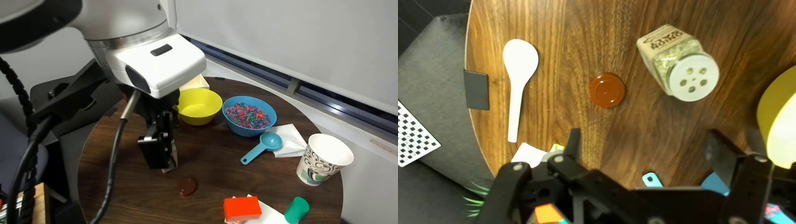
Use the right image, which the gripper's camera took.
Does the reddish-brown lid seen at <606, 90> stretch wider than 2 cm?
Answer:
yes
distance from camera to the reddish-brown lid seen at <606, 90>? In cm, please.
Answer:
approximately 28.1 cm
Out of the spice bottle seen at <662, 51> and the white spoon seen at <519, 68>, which is closer in?
Answer:
the spice bottle
how far between the white spoon seen at <519, 68> and the spice bottle seen at <662, 51>
In cm, please.
Answer:
approximately 16.2 cm
